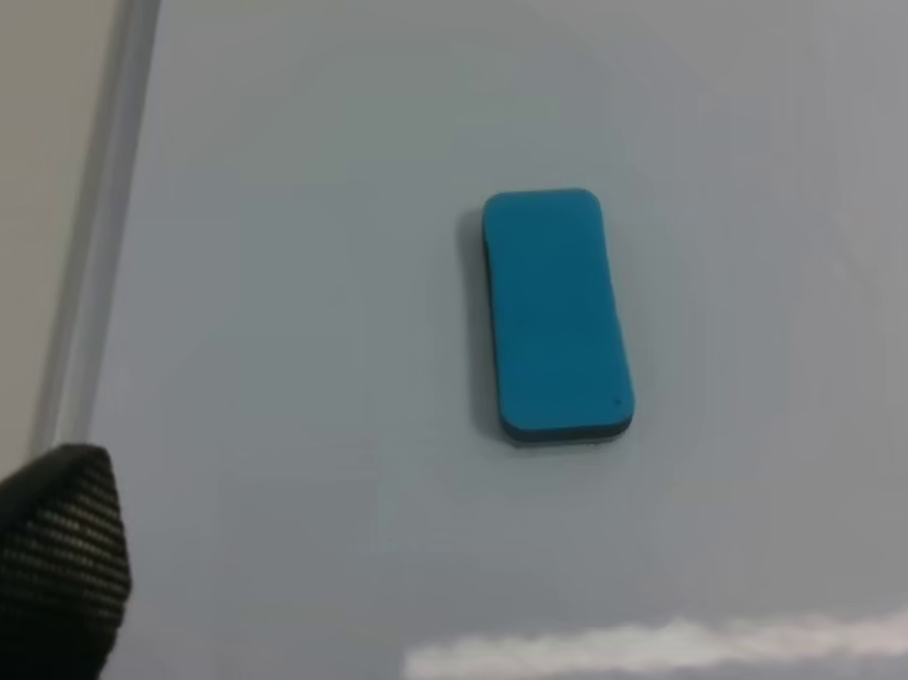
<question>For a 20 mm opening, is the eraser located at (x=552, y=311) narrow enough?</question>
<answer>No</answer>
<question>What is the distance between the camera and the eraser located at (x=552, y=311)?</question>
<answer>About 38.6 cm</answer>
